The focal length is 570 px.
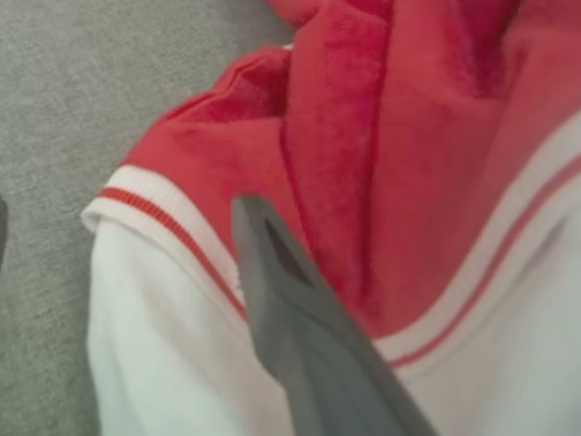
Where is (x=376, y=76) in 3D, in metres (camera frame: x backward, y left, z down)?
(-0.152, -0.021, -0.036)

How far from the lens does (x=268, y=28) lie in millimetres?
218

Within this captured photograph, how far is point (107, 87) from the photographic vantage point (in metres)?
0.18

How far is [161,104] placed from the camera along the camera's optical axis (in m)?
0.18

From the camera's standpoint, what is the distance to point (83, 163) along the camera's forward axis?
0.16m

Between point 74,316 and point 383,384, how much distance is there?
84mm

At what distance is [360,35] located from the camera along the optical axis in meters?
0.16

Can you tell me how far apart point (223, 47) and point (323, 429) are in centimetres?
16.1

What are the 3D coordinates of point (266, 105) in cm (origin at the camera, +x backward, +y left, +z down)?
(-16.0, 0.6, -3.1)

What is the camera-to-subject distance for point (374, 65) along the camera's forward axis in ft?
0.51

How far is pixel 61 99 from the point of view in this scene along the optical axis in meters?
0.17

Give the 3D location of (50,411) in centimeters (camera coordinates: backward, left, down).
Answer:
(-11.8, 5.2, 4.4)

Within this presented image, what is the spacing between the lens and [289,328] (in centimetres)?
8.4

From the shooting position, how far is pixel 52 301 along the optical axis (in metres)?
0.13
